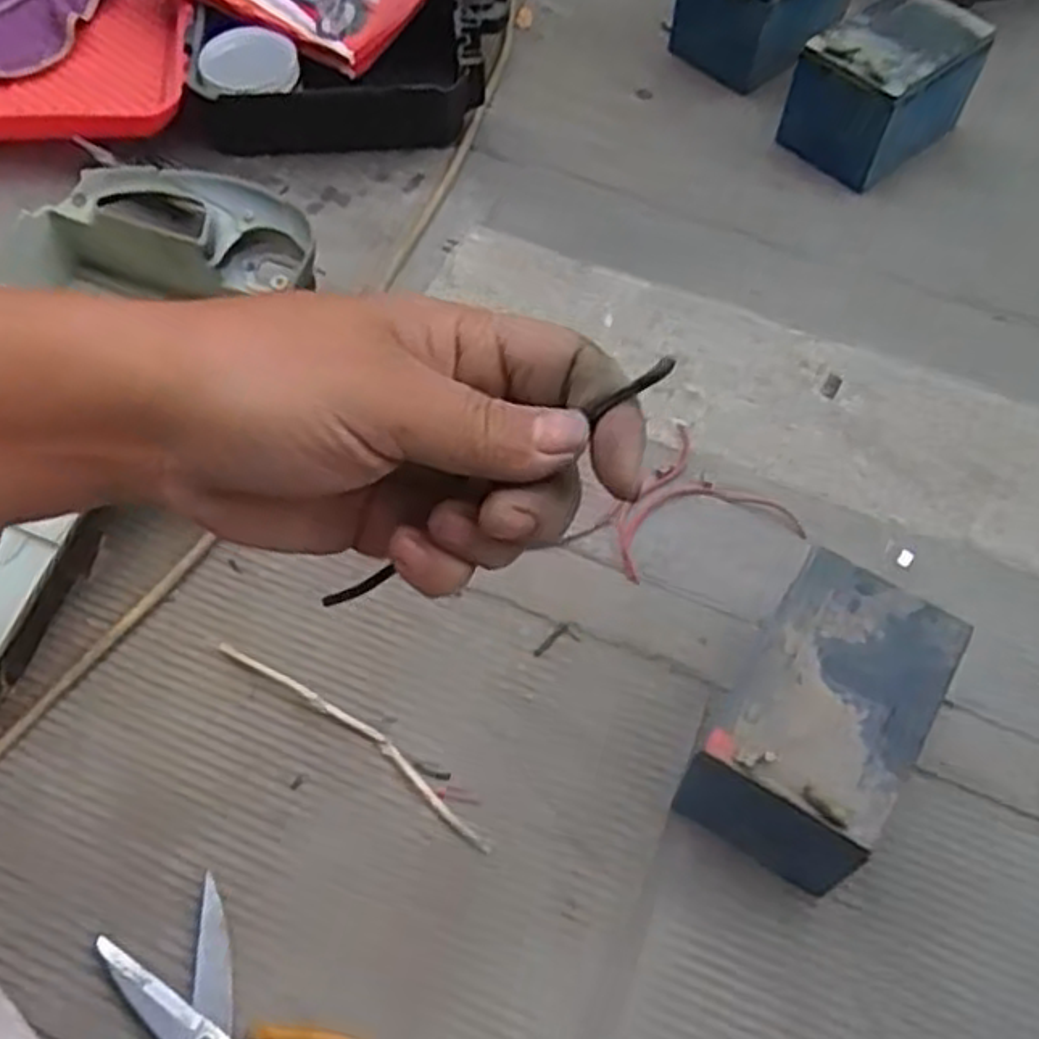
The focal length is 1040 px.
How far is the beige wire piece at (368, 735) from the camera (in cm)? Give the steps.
Opposite edges: (220, 643), (487, 847)
Actual size ~ 20.5 cm
Size in pixels = sqrt((487 - 220)**2 + (847 - 643)**2) = 336 px
Distance = focal length * actual size / size in pixels = 1040 * 20.5 / 336 = 63.5 cm
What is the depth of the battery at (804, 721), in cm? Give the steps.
Opposite edges: (895, 584), (749, 858)
Actual size ~ 17.7 cm
Size in pixels = sqrt((895 - 749)**2 + (858 - 584)**2) = 310 px
Distance = focal length * actual size / size in pixels = 1040 * 17.7 / 310 = 59.4 cm
